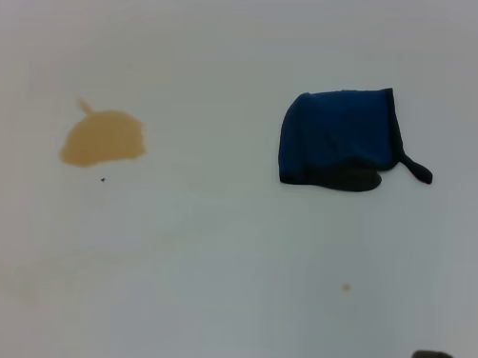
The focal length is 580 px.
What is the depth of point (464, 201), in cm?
56.2
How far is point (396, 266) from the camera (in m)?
0.526
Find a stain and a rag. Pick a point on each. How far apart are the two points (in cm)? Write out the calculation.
Stain: pixel (103, 137), depth: about 61.5 cm
Rag: pixel (340, 137), depth: about 59.5 cm
Offset in the image plane: about 24.8 cm
Depth offset = 61.5 - 59.5 = 2.0 cm
Total distance = sqrt(offset in the image plane^2 + depth offset^2) = sqrt(24.8^2 + 2.0^2) = 24.9 cm
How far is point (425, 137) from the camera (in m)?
0.604
